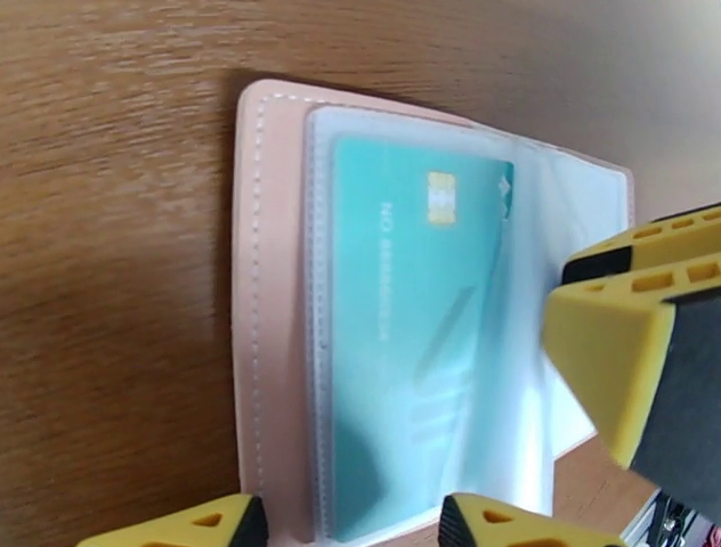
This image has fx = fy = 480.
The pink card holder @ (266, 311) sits 9 centimeters from the camera.
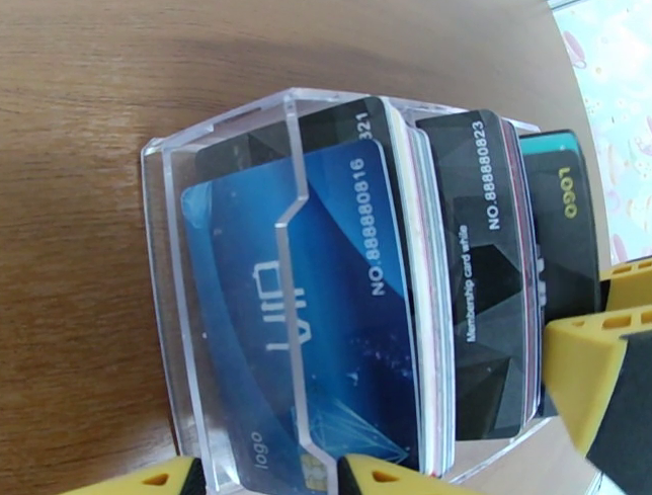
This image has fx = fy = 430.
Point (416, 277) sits 8 centimeters from the camera.
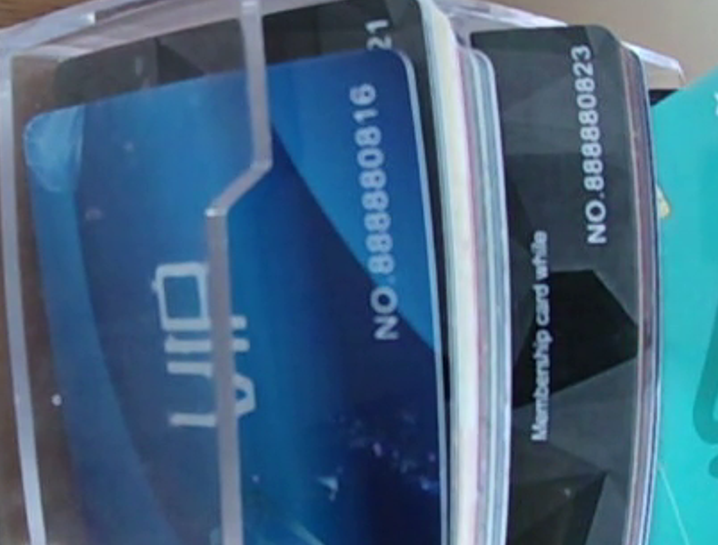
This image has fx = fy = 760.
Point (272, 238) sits 8 centimeters from the camera.
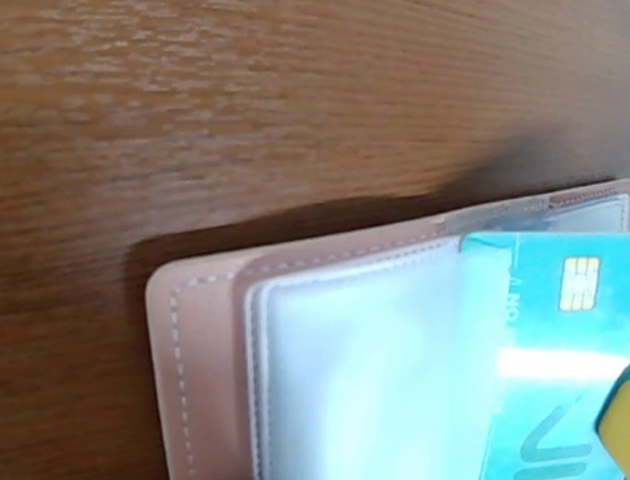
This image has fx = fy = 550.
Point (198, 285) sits 8 centimeters from the camera.
